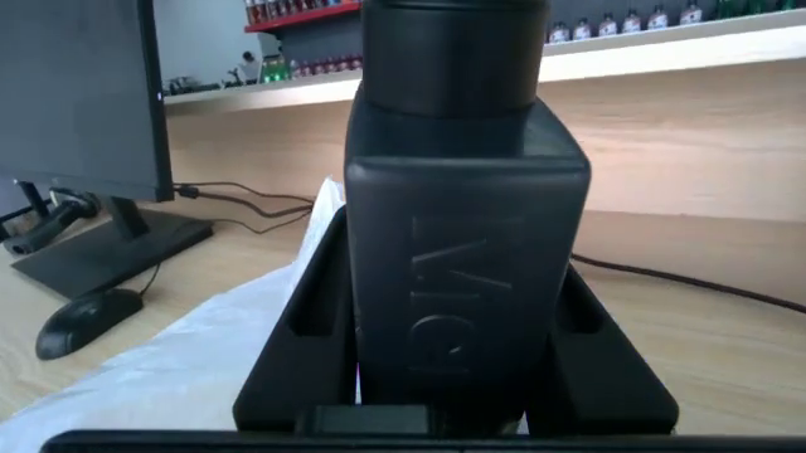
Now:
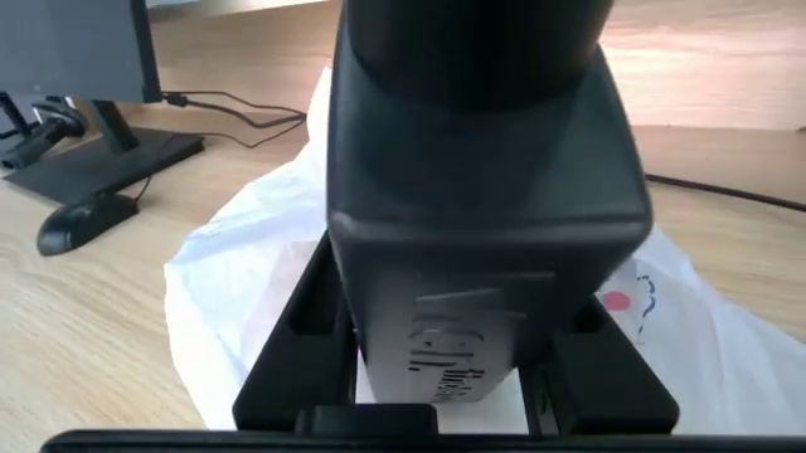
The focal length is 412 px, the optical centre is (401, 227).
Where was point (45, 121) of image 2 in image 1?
[61, 204]
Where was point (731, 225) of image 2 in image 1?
[761, 334]
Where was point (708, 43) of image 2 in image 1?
[711, 139]
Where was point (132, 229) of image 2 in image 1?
[135, 328]
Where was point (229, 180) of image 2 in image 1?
[237, 271]
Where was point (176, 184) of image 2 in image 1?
[183, 274]
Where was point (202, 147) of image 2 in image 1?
[211, 233]
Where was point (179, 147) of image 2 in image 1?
[189, 234]
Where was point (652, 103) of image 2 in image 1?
[661, 193]
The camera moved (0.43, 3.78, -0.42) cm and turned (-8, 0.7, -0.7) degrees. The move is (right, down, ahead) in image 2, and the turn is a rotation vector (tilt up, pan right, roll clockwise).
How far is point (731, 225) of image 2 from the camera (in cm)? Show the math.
Same point in image 1: (761, 334)
Lens distortion: small
Without the rotation = (761, 334) rotated by (8, -0.7, 0.7) degrees = (742, 278)
Shift in y = 278 − 225 = 53 px
Pixels from centre = 278 − 227 = 51 px
Depth = (focal length × move down − pixels from centre × move ahead) / shift = (412 × 3.78 − 51 × (-0.42)) / 53 = (1557.36 − (-21.42)) / 53 = 1578.78 / 53 = 29.8 cm
